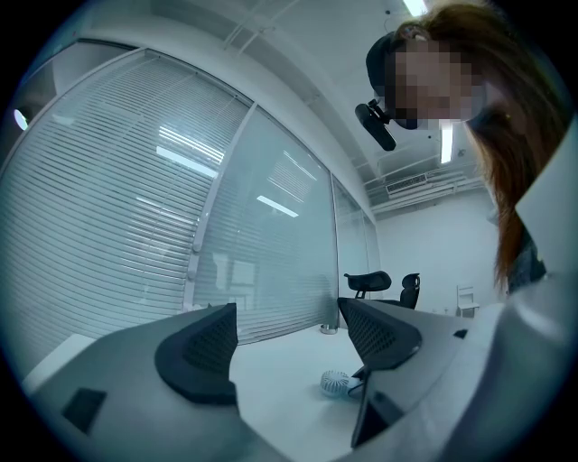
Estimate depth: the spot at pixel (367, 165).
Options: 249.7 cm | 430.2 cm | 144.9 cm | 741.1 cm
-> 249.7 cm
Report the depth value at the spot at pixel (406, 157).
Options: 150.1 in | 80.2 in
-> 80.2 in
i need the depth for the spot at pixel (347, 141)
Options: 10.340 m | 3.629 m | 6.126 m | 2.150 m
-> 2.150 m
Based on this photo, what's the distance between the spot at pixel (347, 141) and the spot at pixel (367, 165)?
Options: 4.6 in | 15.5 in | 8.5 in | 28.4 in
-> 28.4 in
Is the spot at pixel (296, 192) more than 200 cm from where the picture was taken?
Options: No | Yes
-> No
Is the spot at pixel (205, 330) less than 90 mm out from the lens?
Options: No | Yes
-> Yes
